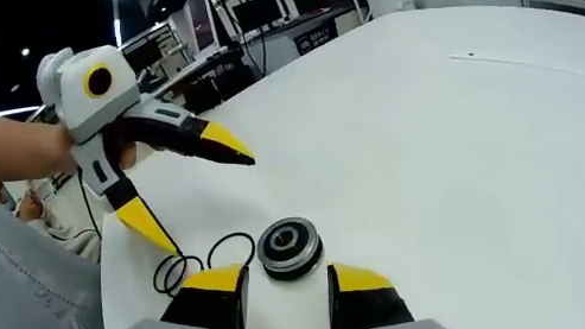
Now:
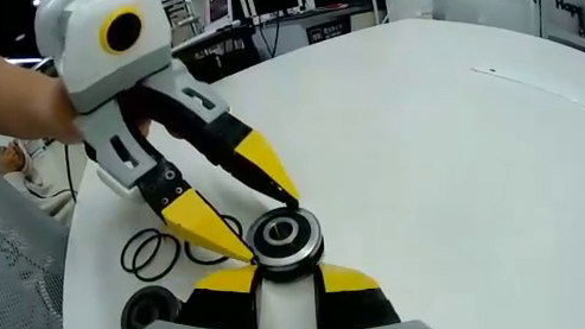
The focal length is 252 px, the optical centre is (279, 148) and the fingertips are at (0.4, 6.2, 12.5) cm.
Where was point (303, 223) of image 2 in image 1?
[301, 230]
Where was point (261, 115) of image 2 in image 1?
[258, 133]
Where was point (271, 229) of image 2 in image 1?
[276, 238]
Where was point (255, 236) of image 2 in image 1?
[264, 246]
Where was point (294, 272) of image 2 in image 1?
[296, 272]
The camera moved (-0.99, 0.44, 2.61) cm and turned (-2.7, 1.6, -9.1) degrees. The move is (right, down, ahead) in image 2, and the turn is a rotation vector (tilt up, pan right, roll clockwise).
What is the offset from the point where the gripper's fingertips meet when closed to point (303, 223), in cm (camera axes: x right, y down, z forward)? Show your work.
In image 1: (301, 230)
Lens distortion: small
With the camera's turn undone = (301, 230) rotated by (2.7, -1.6, 9.1) degrees = (282, 219)
Disparity in x = 282 - 303 = -21 px
Pixels from centre = 282 - 279 = 3 px
Depth = (focal length · move right - pixels from centre · move ahead) / disparity = (252 · (-0.99) - 3 · 2.61) / (-21) = (-249.48 - 7.83) / (-21) = -257.31 / (-21) = 12.3 cm
Right of the camera ≈ 1.2 cm
Down from the camera ≈ 3.8 cm
From the fingertips = (right, down, depth) - fingertips = (1.2, 3.8, 12.3) - (0.4, 6.2, 12.5) = (0.8, -2.4, -0.2) cm
Between the fingers? no
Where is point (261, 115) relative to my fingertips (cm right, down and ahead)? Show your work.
In image 1: (258, 133)
Lens distortion: small
With the camera's turn undone = (258, 133) rotated by (2.7, -1.6, 9.1) degrees = (254, 117)
Disparity in x = 254 - 261 = -7 px, too small to triangulate
Depth ≈ 31.6 cm
Right of the camera = (x - centre x) · depth / focal length = (261 - 279) · 31.6 / 252 = -2.3 cm
Down from the camera = (y - centre y) · depth / focal length = (115 - 148) · 31.6 / 252 = -4.1 cm
From the fingertips = (right, down, depth) - fingertips = (-2.3, -4.1, 31.6) - (0.4, 6.2, 12.5) = (-2.7, -10.3, 19.1) cm
Between the fingers? no
